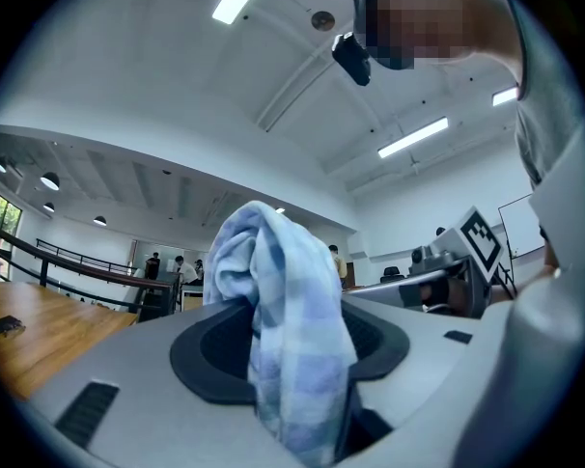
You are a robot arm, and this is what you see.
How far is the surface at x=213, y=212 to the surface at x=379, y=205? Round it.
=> Close to 5.0 m.
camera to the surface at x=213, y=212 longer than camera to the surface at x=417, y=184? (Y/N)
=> Y
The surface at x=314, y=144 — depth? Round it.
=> I'd say 2.4 m.
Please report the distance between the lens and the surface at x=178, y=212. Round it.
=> Roughly 4.8 m from the viewpoint.
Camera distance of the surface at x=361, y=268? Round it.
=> I'd estimate 3.2 m.
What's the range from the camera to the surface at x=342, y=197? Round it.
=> About 3.1 m from the camera.
